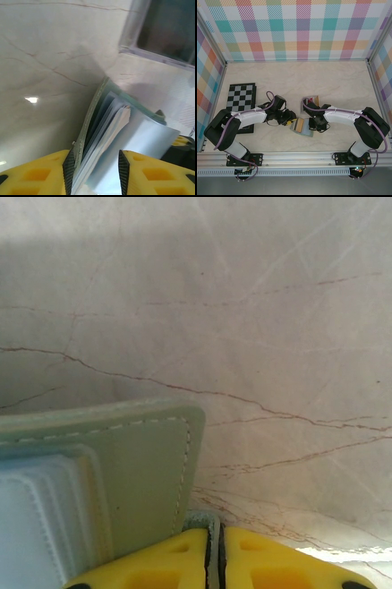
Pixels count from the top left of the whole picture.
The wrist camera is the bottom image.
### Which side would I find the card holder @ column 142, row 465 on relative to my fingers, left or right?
left

